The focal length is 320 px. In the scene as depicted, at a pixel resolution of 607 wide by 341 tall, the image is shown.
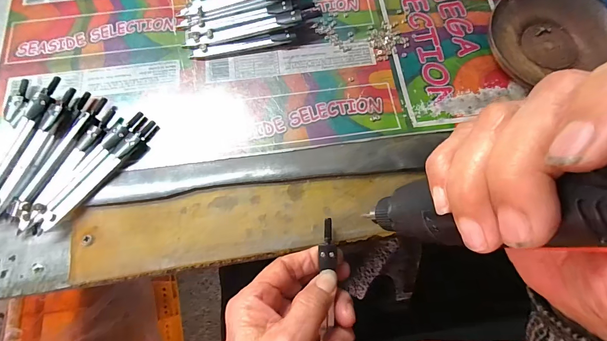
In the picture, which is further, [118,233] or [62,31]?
[62,31]

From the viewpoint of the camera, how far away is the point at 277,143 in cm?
26.9

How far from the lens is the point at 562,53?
293mm

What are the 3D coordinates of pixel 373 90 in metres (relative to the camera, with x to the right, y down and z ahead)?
(0.061, -0.070, 0.286)

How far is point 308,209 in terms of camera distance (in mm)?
253

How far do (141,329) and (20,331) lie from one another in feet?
0.74

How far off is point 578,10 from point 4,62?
20.89 inches

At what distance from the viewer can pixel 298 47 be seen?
30.3 cm

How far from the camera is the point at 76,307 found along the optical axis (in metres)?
0.43

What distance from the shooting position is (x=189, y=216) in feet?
0.83

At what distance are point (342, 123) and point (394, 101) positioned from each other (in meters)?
0.05

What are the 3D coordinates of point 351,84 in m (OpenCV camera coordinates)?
(0.043, -0.077, 0.288)

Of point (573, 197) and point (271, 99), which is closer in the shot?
point (573, 197)

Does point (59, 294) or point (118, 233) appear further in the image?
point (59, 294)

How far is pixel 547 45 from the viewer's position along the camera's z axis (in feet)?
0.97

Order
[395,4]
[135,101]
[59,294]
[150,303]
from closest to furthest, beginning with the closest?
[135,101], [395,4], [59,294], [150,303]

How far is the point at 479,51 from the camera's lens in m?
0.30

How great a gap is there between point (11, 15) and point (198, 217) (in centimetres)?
28.5

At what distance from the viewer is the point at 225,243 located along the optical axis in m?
0.24

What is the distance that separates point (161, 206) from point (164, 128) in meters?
0.07

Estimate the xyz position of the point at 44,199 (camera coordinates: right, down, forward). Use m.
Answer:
(-0.199, 0.023, 0.249)

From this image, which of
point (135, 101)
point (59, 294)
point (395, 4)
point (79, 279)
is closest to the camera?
point (79, 279)

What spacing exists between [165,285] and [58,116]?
64.3 cm
